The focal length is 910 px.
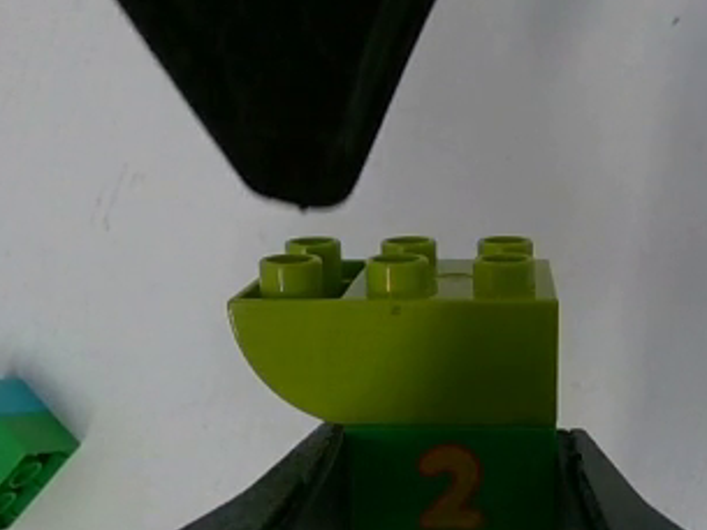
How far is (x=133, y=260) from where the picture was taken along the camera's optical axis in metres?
0.369

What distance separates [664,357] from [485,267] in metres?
0.191

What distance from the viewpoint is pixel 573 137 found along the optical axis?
316mm

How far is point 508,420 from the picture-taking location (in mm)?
130

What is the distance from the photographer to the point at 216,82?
103 millimetres

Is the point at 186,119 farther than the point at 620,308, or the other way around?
the point at 186,119

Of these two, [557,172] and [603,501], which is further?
[557,172]

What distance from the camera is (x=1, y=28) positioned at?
40.0cm

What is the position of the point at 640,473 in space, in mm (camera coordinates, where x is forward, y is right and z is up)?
(296, 98, -71)

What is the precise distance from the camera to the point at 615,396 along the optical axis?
30.1 cm

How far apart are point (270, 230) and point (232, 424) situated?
0.074 m

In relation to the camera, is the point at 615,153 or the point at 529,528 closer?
the point at 529,528

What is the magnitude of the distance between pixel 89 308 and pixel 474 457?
0.269 m

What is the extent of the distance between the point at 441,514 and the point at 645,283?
0.192 metres

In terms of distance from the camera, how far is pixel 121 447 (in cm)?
36.2

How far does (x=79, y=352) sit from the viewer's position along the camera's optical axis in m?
0.373

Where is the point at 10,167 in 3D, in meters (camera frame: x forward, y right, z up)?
(0.391, -0.136, 0.038)

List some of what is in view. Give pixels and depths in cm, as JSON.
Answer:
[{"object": "dark green brick", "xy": [450, 489], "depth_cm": 13.3}, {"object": "lime green curved brick", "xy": [413, 341], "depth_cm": 12.9}]
